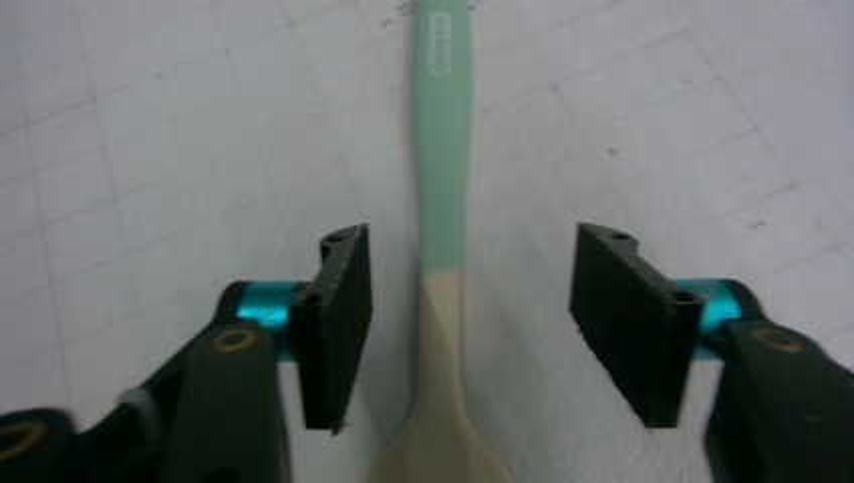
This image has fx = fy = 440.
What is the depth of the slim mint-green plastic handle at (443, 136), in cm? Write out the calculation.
True span ≈ 1.6 cm
Endpoints: (415, 136), (468, 136)
Apparent span = 468 - 415 = 53 px
Distance from the camera = focal length * true span / apparent span = 440 * 1.6 / 53 = 13.3 cm
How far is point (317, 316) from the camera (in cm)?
6.7
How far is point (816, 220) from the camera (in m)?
0.121
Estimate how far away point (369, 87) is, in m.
0.142
